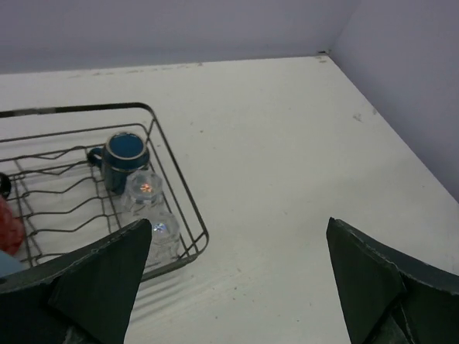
> If the gripper drifted off the slate-blue cup and ended up over the red mug, which way did it drift, left or right?
Left.
> In a left-right mirrored copy of this photo, which side shows the dish rack at (66, 208), left or right?
Right.
> Suppose the slate-blue cup was the goal and the gripper had been traveling to the left as the camera sees it. Has it overshot or stopped short?
Stopped short.
> Measuring in pixels up from the bottom edge of the photo, is the red mug at a greater height than the slate-blue cup?
No.
> Viewed in portrait after an anticlockwise quarter-turn, does the red mug lie toward the top or bottom?
Bottom.
